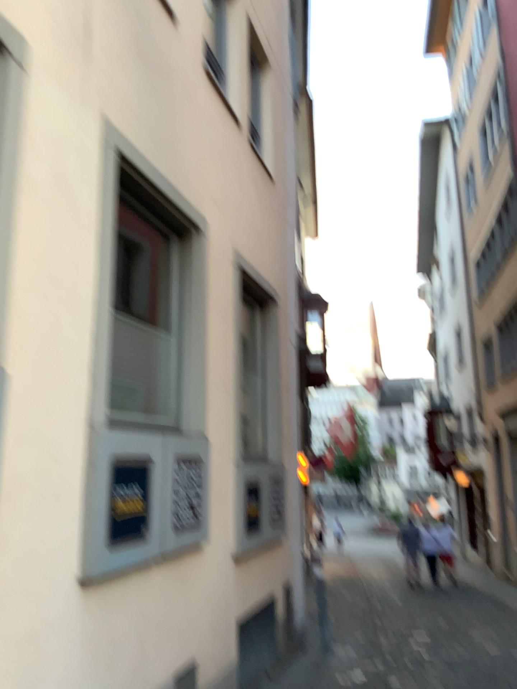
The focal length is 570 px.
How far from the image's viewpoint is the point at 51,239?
2.63 metres

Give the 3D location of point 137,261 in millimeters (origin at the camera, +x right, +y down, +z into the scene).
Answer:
(-824, -522, 3914)

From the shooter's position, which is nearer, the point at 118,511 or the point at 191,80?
the point at 118,511

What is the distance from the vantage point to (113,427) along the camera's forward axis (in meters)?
3.01

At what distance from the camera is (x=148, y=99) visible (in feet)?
12.2

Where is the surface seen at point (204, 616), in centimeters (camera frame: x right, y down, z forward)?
(-37, 196, 401)

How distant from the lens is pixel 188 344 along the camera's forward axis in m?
4.15

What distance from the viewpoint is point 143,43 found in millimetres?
3715

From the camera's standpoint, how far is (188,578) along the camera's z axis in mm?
3785

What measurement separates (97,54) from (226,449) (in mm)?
2917

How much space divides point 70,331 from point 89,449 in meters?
0.58

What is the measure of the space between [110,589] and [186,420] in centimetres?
135

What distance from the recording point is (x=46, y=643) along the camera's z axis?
2428 millimetres

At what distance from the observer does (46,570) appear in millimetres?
2457

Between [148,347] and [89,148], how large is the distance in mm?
1419

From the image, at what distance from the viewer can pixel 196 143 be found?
446 centimetres

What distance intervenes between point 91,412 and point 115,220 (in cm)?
146

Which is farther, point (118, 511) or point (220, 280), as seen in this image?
point (220, 280)

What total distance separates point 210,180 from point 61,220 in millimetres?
2117

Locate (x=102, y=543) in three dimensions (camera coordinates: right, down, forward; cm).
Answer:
(-76, 101, 280)
